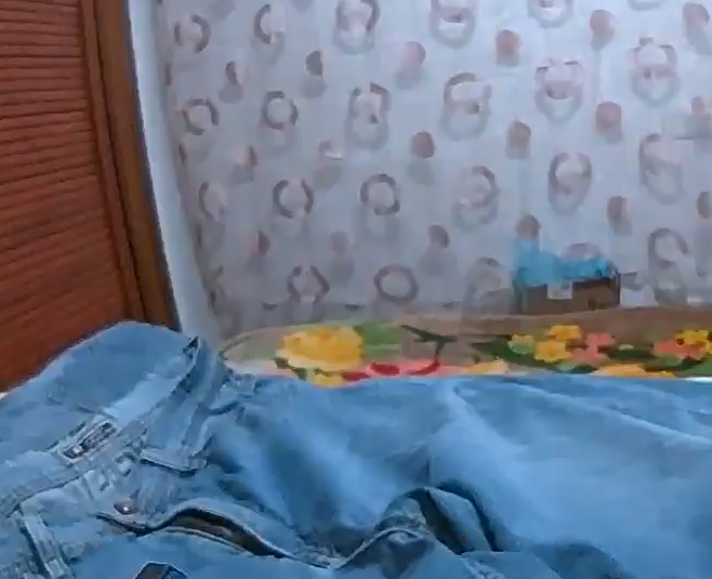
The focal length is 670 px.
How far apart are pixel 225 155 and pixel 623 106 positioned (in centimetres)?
139.3

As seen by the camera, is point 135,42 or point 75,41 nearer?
point 75,41

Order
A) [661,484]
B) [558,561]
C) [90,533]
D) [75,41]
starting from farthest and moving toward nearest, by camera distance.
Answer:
[75,41] > [90,533] > [661,484] > [558,561]

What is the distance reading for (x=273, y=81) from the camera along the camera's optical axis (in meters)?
2.29

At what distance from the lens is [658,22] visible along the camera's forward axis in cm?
188.3

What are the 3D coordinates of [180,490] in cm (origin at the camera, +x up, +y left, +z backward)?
(-13.6, 12.6, -44.1)

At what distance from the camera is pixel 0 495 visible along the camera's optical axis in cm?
38.0

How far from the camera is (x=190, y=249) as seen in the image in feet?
8.36

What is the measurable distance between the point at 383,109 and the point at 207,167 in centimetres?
69.4

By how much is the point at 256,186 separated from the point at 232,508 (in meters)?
2.10

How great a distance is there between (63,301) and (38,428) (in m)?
0.89

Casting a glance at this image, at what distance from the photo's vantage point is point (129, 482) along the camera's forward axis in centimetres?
45.1

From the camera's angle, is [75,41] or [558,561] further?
[75,41]

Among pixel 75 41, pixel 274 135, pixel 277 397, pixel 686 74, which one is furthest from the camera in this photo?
pixel 274 135

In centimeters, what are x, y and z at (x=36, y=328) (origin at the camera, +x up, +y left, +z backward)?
(-5.6, 63.0, -120.5)

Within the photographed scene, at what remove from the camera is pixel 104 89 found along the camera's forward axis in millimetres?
1452

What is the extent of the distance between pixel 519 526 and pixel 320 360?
1.18m

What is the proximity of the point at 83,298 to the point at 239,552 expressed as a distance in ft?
3.72

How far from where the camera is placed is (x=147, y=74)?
239.2 cm

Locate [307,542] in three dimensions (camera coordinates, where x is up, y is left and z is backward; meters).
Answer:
(-0.141, 0.030, -0.357)

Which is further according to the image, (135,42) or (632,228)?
(135,42)

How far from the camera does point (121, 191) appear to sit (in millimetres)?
1518

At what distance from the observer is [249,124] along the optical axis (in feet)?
7.71
